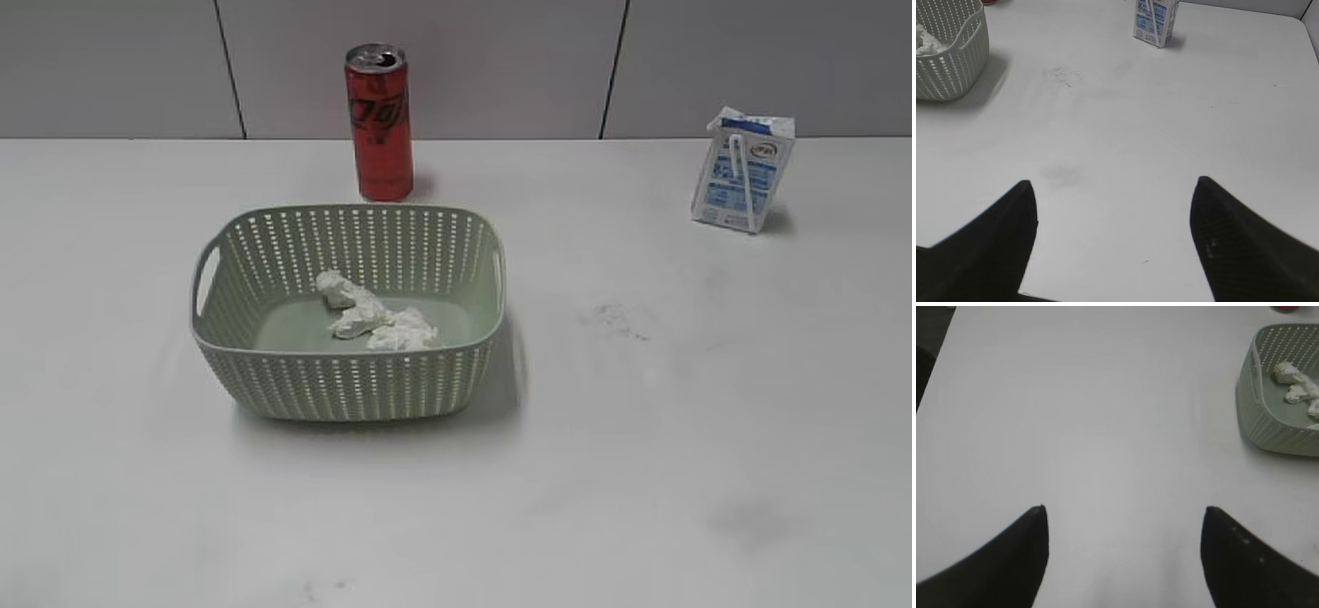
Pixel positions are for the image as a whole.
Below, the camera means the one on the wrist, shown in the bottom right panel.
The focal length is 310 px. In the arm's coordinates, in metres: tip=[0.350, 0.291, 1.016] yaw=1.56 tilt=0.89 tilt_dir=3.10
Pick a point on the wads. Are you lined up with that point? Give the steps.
Wads: at (1295, 395)
Going straight down, the gripper lands at: (1111, 593)
Offset right in the picture ≈ 0.253 m
Offset up in the picture ≈ 0.260 m
Picture right, in the arm's axes = (cos(yaw), sin(yaw)) = (cos(1.56), sin(1.56)) = (0.011, 1.000)
Picture up, in the arm's axes = (-sin(yaw), cos(yaw)) = (-1.000, 0.011)
Move = offset right * picture right + offset up * picture up = 0.253 * (0.011, 1.000) + 0.260 * (-1.000, 0.011) = (-0.257, 0.256) m
New position = tip + move = (0.350, 0.291) + (-0.257, 0.256) = (0.093, 0.547) m
Distance to move = sqrt((-0.257)^2 + 0.256^2) = 0.363 m
Lined up (within 0.02 m)? 0.363 >= 0.02, so no
